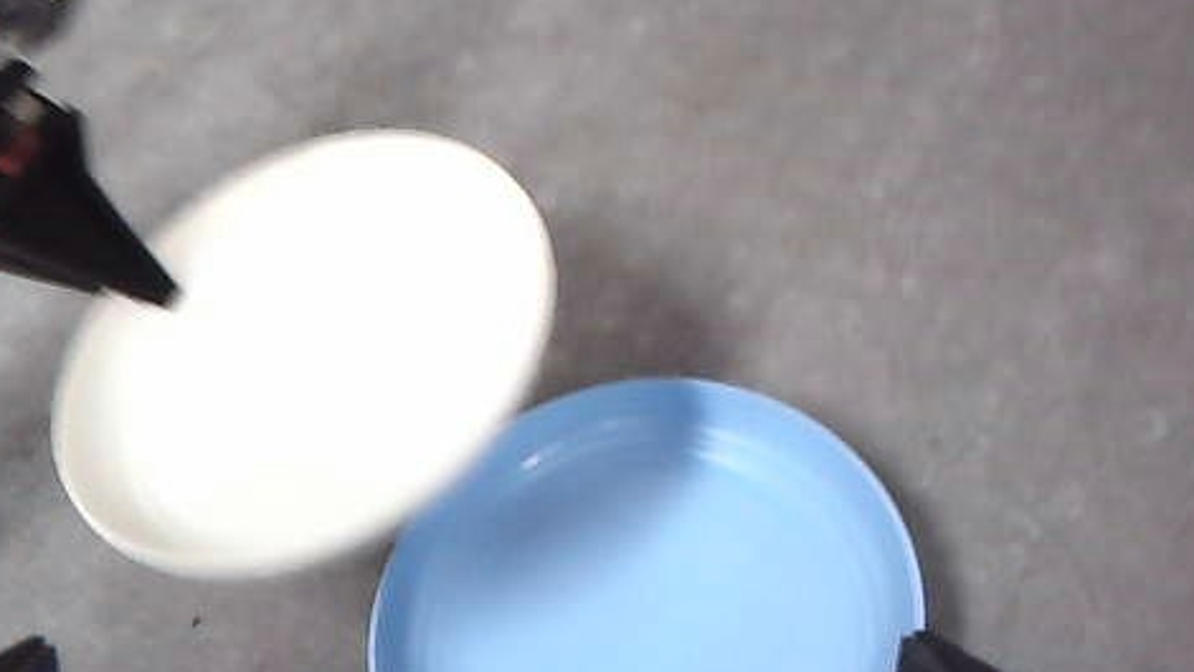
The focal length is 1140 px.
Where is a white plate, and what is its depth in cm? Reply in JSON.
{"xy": [351, 338], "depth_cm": 44.2}
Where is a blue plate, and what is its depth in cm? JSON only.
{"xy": [640, 630], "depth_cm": 42.0}
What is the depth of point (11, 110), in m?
0.383
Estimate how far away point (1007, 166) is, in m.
0.503
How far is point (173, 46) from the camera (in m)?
0.777
